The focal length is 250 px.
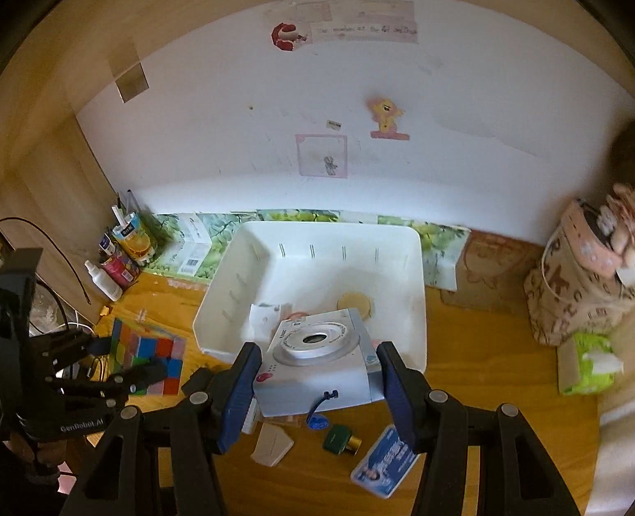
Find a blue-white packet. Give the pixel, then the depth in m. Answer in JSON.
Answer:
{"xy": [384, 464], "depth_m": 0.220}

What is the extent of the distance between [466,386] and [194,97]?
0.59 m

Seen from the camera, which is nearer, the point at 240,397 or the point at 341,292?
the point at 240,397

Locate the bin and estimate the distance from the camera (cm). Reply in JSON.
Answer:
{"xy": [217, 303], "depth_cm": 37.9}

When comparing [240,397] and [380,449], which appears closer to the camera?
[240,397]

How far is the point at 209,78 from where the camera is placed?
0.27 meters

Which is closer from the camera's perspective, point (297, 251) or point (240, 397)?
point (240, 397)

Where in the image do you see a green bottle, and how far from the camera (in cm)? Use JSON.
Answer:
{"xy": [338, 439], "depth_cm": 24.7}

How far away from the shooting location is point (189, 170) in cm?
40.9

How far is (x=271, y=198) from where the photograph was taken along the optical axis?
0.42 metres

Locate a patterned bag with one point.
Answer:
(579, 291)

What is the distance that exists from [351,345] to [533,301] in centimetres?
43.9

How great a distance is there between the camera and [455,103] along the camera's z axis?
0.23 m

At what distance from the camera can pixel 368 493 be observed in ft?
0.71

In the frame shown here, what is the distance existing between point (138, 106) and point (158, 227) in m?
0.34

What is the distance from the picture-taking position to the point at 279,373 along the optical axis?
0.10 metres

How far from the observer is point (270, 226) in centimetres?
44.8

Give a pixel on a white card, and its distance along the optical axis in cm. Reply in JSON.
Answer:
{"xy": [264, 316], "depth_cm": 39.5}

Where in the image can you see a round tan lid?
(355,303)

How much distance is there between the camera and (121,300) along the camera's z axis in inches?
19.47

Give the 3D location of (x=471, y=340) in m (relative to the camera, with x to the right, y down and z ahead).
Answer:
(0.248, 0.126, 0.338)

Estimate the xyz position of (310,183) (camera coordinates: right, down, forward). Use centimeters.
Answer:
(-1.1, -11.6, 38.5)

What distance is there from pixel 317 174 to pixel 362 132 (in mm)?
99
